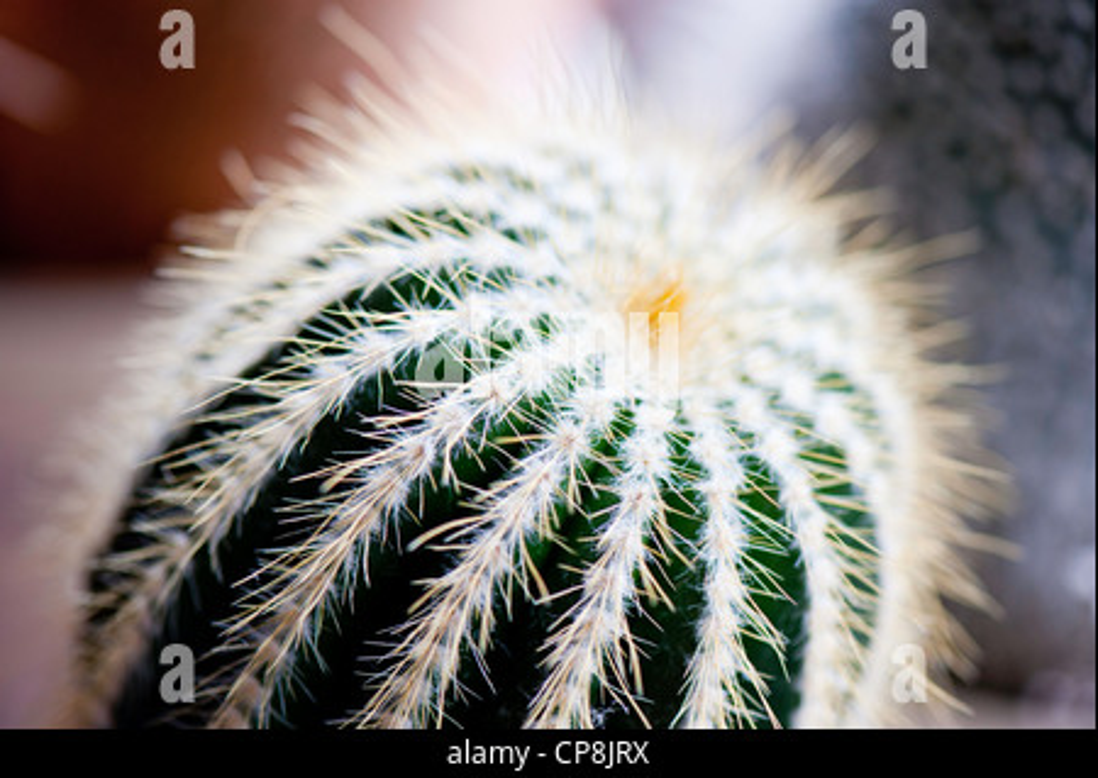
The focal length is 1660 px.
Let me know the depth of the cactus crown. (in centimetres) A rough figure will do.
Around 13 centimetres.
